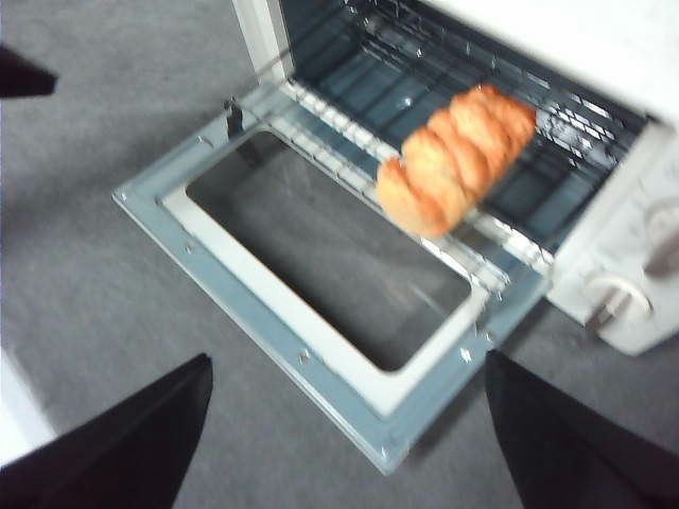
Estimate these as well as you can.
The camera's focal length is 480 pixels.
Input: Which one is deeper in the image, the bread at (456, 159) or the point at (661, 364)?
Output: The point at (661, 364)
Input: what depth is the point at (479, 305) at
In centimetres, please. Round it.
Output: 33 centimetres
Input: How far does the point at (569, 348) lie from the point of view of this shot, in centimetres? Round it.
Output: 34 centimetres
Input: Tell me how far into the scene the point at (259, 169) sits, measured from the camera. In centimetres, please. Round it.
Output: 44 centimetres
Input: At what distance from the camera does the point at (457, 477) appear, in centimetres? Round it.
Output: 31 centimetres
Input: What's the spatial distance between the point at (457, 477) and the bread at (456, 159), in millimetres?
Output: 204 millimetres
